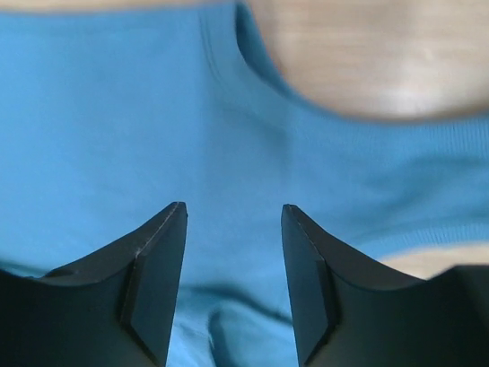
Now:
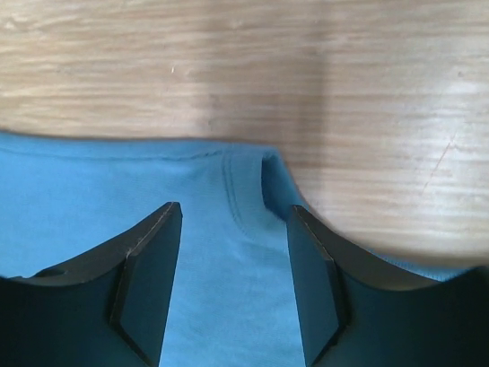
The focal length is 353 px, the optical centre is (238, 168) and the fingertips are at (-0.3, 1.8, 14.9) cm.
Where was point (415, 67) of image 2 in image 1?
out of view
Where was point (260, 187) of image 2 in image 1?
[237, 49]
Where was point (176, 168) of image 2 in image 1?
[153, 35]
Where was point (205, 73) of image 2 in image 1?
out of view
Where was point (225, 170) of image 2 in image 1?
[203, 35]
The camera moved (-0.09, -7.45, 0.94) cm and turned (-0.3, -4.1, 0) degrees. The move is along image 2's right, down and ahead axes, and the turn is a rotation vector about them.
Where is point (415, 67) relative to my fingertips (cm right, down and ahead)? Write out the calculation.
Same point in image 1: out of view, so can't triangulate
Estimated depth ≈ 14.3 cm
Right of the camera = (x - centre x) · depth / focal length = (415 - 238) · 14.3 / 353 = 7.2 cm
Down from the camera = (y - centre y) · depth / focal length = (67 - 168) · 14.3 / 353 = -4.1 cm
Offset = (right, down, depth) - fingertips = (7.2, -4.1, 14.3) - (-0.3, 1.8, 14.9) = (7.5, -5.9, -0.6) cm
Would the fingertips close on that exact spot? no
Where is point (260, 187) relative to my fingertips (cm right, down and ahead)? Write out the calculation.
Same point in image 1: (237, 49)
Lens distortion: small
Without the rotation = (237, 49) rotated by (0.3, 4.1, 0) degrees = (262, 47)
Shift in y = 47 - 187 = -140 px
Pixels from centre = 47 - 168 = -121 px
Depth = (focal length · move down - pixels from centre · move ahead) / shift = (353 · (-7.45) - (-121) · 0.94) / (-140) = (-2629.85 - (-113.74)) / (-140) = -2516.11 / (-140) = 18.0 cm
Right of the camera = (x - centre x) · depth / focal length = (260 - 238) · 18.0 / 353 = 1.1 cm
Down from the camera = (y - centre y) · depth / focal length = (187 - 168) · 18.0 / 353 = 1.0 cm
Offset = (right, down, depth) - fingertips = (1.1, 1.0, 18.0) - (-0.3, 1.8, 14.9) = (1.4, -0.8, 3.1) cm
Would the fingertips close on that exact spot? no
